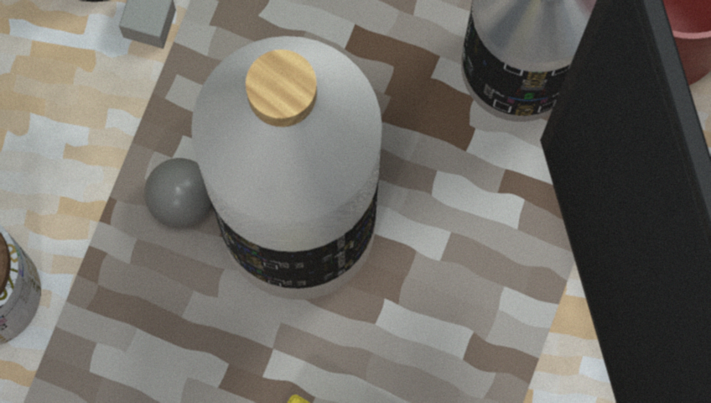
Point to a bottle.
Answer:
(291,164)

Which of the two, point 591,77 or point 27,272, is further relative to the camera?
point 27,272

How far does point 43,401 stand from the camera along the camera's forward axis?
112.7 centimetres

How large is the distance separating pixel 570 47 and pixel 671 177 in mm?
301

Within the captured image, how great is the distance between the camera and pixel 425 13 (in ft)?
3.852

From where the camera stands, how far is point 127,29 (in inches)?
45.35

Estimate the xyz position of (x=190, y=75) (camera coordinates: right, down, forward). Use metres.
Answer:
(-0.096, -0.073, 1.166)

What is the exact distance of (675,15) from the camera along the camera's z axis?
1170mm

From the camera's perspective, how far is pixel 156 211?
1.120m

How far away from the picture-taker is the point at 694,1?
117.2cm

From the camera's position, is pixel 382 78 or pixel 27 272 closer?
pixel 27 272

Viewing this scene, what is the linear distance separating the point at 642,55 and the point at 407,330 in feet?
1.404

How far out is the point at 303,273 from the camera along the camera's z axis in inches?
41.44

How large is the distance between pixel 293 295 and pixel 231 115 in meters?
0.260

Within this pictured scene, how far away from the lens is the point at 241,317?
3.732 feet

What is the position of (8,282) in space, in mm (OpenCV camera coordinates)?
(-183, 43, 1052)

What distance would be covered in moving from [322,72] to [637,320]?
0.177m
